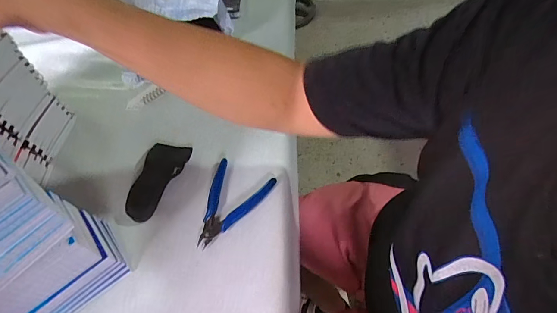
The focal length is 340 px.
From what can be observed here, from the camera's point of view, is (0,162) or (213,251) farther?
(213,251)

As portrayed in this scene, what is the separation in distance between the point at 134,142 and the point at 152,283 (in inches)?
8.39

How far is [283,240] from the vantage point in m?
0.401

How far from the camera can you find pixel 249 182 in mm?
441

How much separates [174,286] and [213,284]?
4.5 cm

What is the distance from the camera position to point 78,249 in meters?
0.327

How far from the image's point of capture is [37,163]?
0.468m

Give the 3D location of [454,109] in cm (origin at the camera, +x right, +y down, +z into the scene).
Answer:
(12.2, -3.3, 23.3)

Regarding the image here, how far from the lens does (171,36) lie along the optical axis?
0.250 meters

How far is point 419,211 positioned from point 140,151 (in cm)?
38.0

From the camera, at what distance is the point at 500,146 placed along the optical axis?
0.222 metres

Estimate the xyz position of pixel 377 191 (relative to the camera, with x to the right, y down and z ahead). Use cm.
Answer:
(15.7, 5.5, 53.3)

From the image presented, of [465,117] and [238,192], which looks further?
[238,192]

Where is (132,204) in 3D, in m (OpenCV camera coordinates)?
(-0.189, 0.062, 0.433)

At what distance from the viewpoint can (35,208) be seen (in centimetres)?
27.8

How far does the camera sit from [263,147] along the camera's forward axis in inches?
18.33

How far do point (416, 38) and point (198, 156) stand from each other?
314 millimetres

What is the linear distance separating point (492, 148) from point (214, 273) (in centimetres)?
29.8

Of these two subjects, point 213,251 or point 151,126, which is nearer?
point 213,251

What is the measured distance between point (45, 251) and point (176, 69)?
0.200 meters

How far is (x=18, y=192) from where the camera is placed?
0.266 m

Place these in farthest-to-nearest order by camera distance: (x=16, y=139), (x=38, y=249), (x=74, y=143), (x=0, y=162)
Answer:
1. (x=74, y=143)
2. (x=16, y=139)
3. (x=38, y=249)
4. (x=0, y=162)

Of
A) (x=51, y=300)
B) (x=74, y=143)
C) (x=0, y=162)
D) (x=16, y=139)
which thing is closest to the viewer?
(x=0, y=162)
